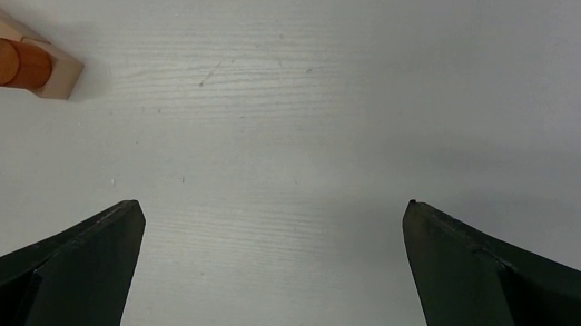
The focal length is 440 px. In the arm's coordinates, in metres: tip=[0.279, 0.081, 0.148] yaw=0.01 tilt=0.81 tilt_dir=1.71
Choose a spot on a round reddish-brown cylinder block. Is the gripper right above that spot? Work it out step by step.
Round reddish-brown cylinder block: pixel (15, 65)
Going straight down, the gripper lands at: (303, 167)
Gap right in the image ≈ -0.165 m
Gap up in the image ≈ 0.067 m
Image right, in the arm's axes = (cos(yaw), sin(yaw)) = (cos(0.01), sin(0.01)) = (1.000, 0.010)
Image up, in the arm's axes = (-sin(yaw), cos(yaw)) = (-0.010, 1.000)
Move = gap right × image right + gap up × image up = -0.165 × (1.000, 0.010) + 0.067 × (-0.010, 1.000) = (-0.166, 0.065) m
Target = tip + move = (0.279, 0.081) + (-0.166, 0.065) = (0.113, 0.146) m
Distance to move = √((-0.166)² + 0.065²) = 0.178 m
Lined up (within 0.02 m)? 0.178 ≥ 0.02, so no
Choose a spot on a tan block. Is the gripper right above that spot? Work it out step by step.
Tan block: pixel (67, 68)
Going straight down, the gripper lands at: (303, 167)
Gap right in the image ≈ -0.160 m
Gap up in the image ≈ 0.070 m
Image right, in the arm's axes = (cos(yaw), sin(yaw)) = (cos(0.01), sin(0.01)) = (1.000, 0.010)
Image up, in the arm's axes = (-sin(yaw), cos(yaw)) = (-0.010, 1.000)
Move = gap right × image right + gap up × image up = -0.160 × (1.000, 0.010) + 0.070 × (-0.010, 1.000) = (-0.161, 0.068) m
Target = tip + move = (0.279, 0.081) + (-0.161, 0.068) = (0.118, 0.149) m
Distance to move = √((-0.161)² + 0.068²) = 0.175 m
Lined up (within 0.02 m)? 0.175 ≥ 0.02, so no
